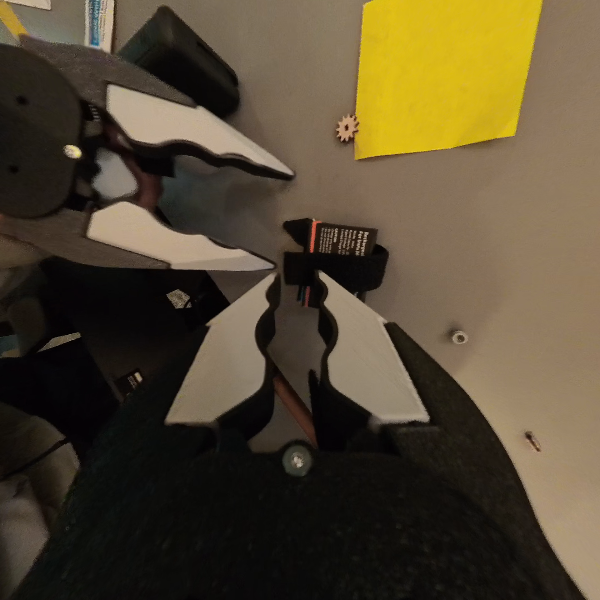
[request] camera to point (498,377) distance pls
[reply] Depth: 14.2 centimetres.
[request] Compare the depth of point (281,302) and point (403,166); which is closer to the camera?
[reply] Point (403,166) is the nearer one.
[request] how far away is point (483,137) from the camera in this shot
[reply] 12.4 centimetres or so.
[request] What's the distance from my viewpoint to point (402,267)?
[reply] Approximately 15.6 centimetres.
[request] Find the depth of point (277,40).
[reply] Looks like 16.5 centimetres.
[request] Where along the depth axis is point (255,262), counting from the camera?
[reply] Roughly 16.6 centimetres.
